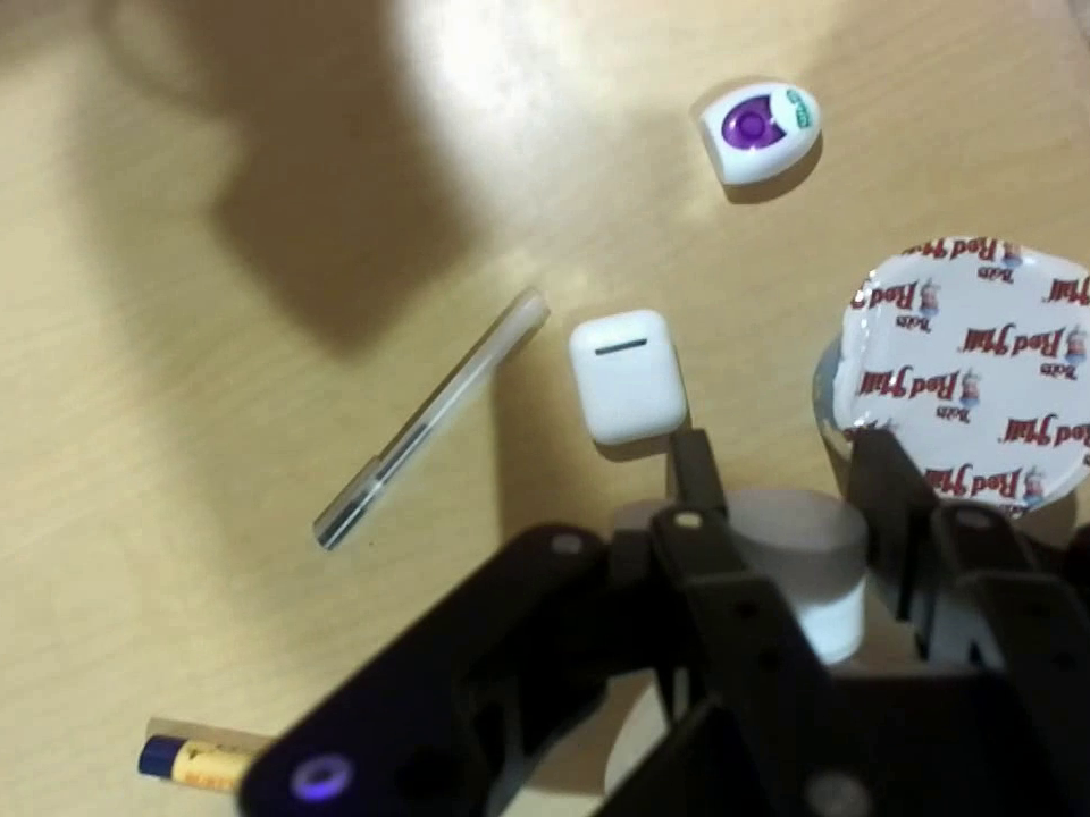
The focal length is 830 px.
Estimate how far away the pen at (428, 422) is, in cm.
36.1
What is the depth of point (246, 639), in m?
0.36
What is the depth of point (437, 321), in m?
0.37
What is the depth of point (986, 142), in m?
0.37
